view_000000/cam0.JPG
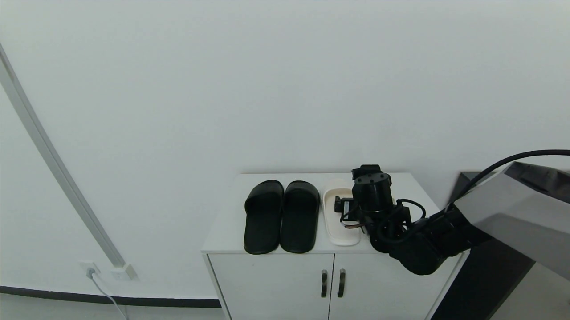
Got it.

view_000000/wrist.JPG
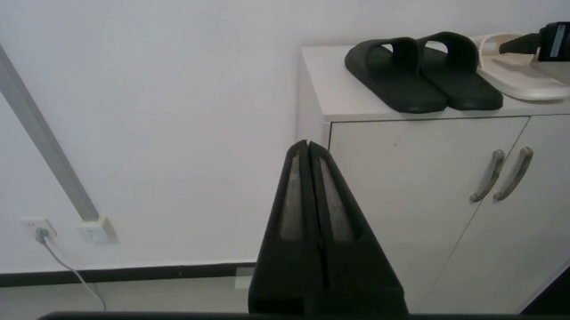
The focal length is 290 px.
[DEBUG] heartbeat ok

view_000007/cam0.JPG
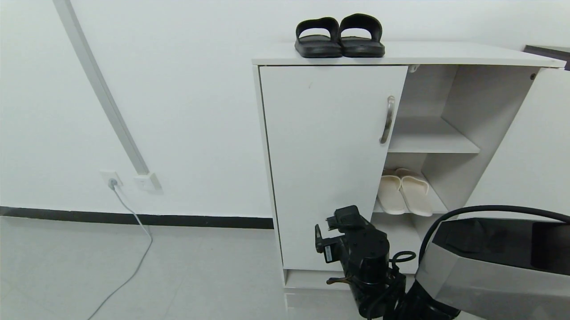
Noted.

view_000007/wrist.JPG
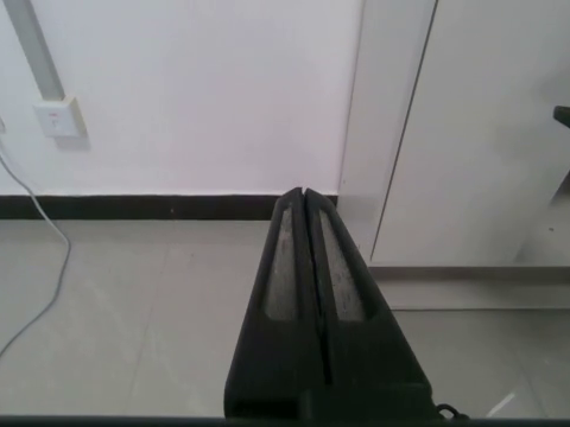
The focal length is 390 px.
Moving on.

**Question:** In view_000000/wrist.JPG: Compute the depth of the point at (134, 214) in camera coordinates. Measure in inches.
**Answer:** 26.6

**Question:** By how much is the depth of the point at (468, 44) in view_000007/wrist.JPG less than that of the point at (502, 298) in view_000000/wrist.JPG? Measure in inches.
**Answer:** 7.3

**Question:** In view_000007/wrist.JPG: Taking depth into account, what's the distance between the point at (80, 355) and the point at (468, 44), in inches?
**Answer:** 25.4

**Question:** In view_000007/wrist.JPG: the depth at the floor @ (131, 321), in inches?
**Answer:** 24.1

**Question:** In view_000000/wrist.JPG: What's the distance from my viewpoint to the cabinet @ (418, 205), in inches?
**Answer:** 14.7

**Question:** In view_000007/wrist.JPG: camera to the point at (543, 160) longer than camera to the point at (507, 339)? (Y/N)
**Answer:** N

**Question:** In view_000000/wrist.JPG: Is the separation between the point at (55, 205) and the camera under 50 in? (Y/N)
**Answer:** Y

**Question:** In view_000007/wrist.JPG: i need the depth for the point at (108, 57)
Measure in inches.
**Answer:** 22.6

